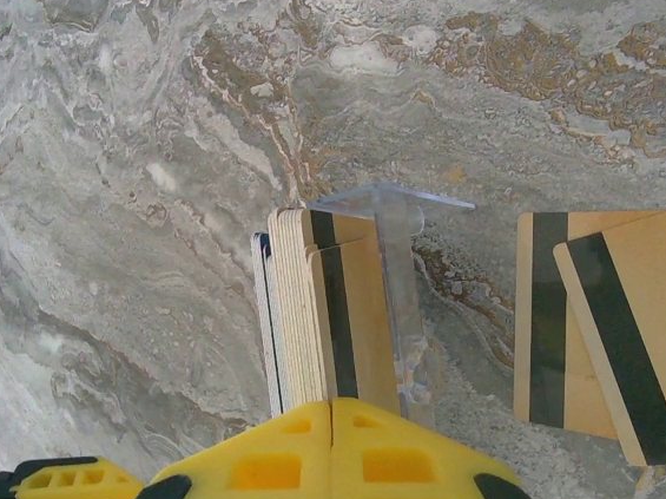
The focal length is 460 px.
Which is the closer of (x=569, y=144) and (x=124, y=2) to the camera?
(x=569, y=144)

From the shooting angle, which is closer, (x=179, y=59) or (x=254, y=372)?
(x=254, y=372)

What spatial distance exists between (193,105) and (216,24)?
0.050m

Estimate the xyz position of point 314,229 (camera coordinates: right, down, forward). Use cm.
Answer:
(-0.4, -0.5, 10.6)

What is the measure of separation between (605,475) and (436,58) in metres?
0.184

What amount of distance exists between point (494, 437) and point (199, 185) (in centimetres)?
21.4

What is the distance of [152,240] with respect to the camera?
0.312m

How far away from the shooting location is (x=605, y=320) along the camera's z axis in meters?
0.173

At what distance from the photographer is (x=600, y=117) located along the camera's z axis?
6.83 inches

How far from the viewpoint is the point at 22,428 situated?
415 millimetres

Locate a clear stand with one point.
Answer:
[402,297]

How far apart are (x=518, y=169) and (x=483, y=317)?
6.4 cm

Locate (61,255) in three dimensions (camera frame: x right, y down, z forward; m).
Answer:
(-0.223, 0.005, 0.373)

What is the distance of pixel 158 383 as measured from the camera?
1.023 feet

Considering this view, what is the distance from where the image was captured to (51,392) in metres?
0.387

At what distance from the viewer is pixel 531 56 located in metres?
0.186

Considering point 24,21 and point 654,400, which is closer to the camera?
point 654,400

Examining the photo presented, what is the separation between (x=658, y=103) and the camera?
6.46 inches
